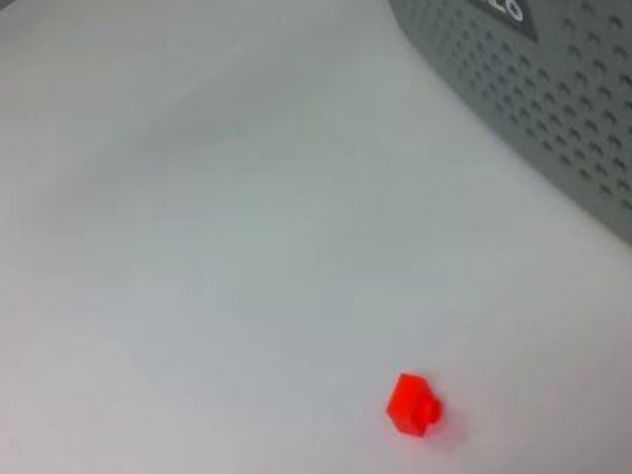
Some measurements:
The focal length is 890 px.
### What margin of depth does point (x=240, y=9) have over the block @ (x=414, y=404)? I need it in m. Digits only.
0.229

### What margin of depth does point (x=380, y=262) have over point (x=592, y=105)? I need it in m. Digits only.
0.100

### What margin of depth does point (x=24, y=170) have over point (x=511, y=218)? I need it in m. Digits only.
0.165

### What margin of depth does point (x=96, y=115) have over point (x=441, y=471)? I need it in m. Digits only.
0.223

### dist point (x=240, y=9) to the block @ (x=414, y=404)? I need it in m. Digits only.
0.311

